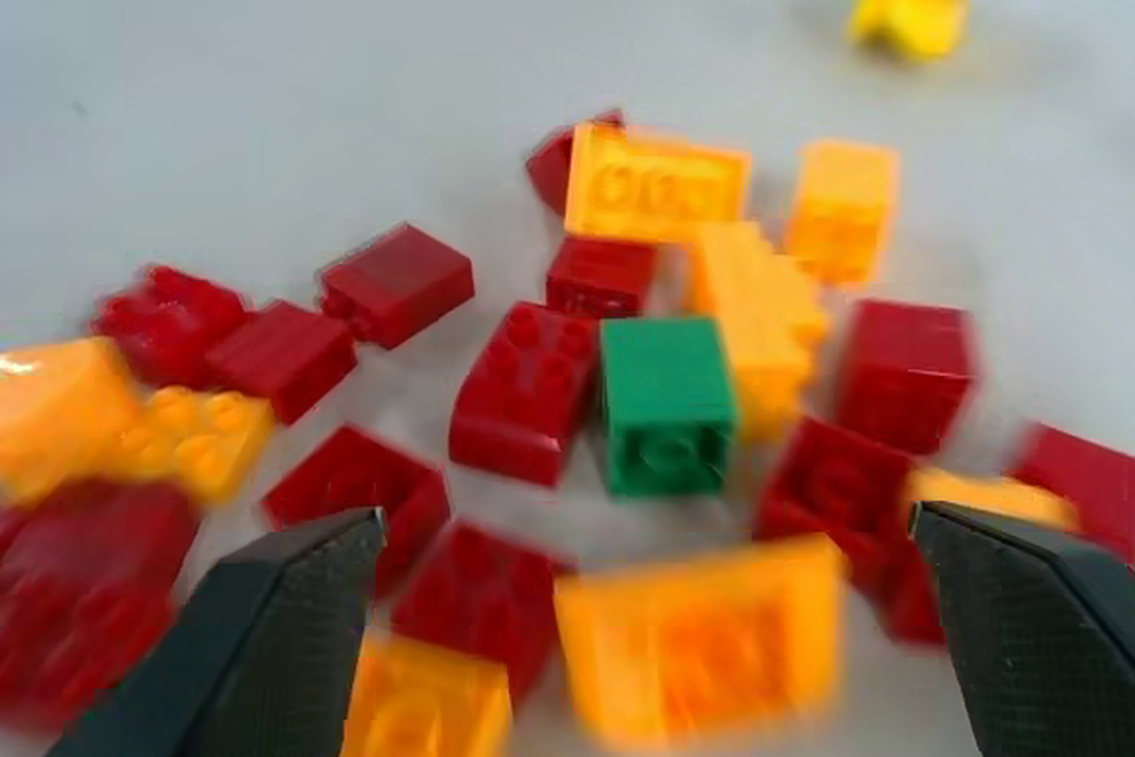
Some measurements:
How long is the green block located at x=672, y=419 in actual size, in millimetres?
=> 42 mm
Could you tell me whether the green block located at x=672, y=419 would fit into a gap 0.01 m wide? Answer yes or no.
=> no
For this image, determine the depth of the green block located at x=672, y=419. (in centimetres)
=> 16.8 cm
